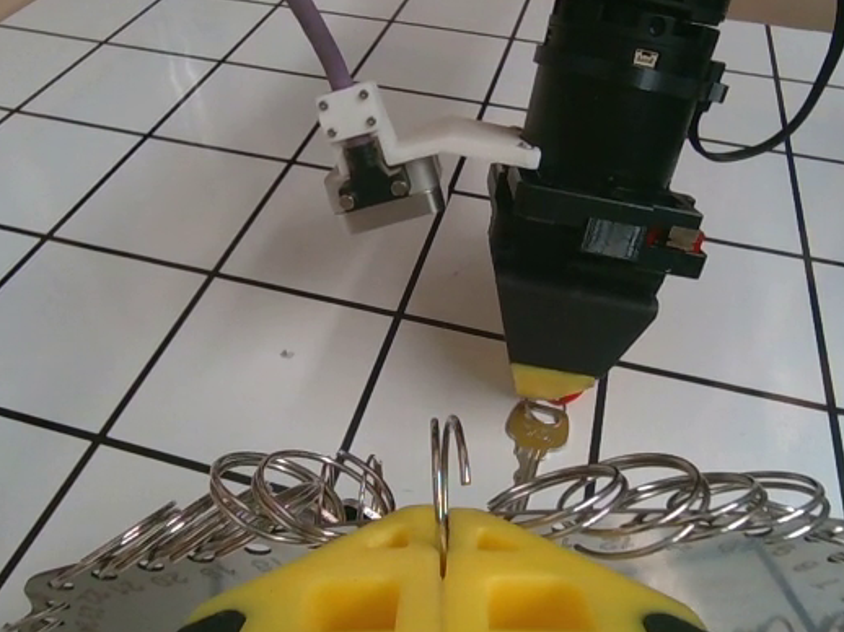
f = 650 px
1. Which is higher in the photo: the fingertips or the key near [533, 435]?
the key near [533, 435]
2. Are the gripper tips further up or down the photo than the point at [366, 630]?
up
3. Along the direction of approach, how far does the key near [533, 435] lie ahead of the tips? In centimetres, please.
14.9 centimetres
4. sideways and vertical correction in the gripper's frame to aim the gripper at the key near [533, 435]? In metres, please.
0.039 metres right, 0.096 metres down
